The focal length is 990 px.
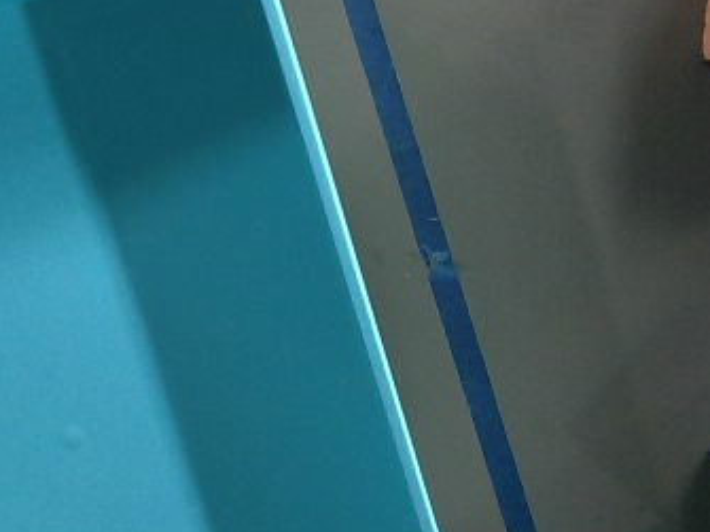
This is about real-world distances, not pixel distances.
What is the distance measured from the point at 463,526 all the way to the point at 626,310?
3.78 inches

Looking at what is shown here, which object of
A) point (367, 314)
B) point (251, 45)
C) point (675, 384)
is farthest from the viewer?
point (675, 384)

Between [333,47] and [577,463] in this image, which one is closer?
[333,47]

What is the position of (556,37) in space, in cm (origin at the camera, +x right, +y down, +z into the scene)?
(6.7, -7.7, 33.0)

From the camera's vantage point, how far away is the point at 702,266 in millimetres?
344

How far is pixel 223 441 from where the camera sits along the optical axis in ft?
1.164

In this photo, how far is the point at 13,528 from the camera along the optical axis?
36.1cm

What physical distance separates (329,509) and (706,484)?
13.3 cm

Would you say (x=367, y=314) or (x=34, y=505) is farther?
(x=34, y=505)

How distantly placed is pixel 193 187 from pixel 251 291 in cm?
4.1

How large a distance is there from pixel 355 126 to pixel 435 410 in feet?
0.341

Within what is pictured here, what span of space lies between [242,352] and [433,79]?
0.116 m

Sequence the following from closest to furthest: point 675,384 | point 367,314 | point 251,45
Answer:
point 367,314, point 251,45, point 675,384

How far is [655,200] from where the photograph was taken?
1.115 ft

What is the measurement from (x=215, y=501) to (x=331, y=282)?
3.56 inches

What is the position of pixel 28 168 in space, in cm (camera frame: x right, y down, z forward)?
(-11.4, -3.4, 33.7)

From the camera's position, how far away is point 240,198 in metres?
0.339

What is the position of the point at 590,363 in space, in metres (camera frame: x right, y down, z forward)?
(0.081, 0.034, 0.350)

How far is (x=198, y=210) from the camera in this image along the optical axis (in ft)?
1.115

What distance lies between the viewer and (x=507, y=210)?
0.341m

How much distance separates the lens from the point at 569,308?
0.347 meters

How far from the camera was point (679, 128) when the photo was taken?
1.100 ft

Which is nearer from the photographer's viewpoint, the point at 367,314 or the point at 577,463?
the point at 367,314
